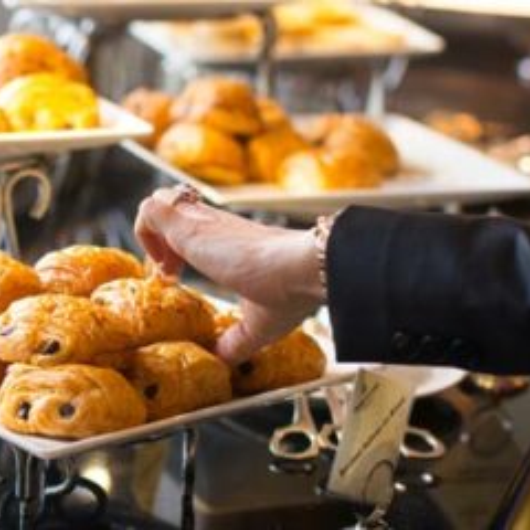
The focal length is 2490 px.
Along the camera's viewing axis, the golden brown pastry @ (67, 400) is 4.9 ft out.
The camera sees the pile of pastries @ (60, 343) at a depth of 5.1 ft.
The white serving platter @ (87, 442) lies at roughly 4.8 ft from the camera.
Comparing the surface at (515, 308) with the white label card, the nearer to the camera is the surface at (515, 308).
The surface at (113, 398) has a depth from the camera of 4.9 ft.
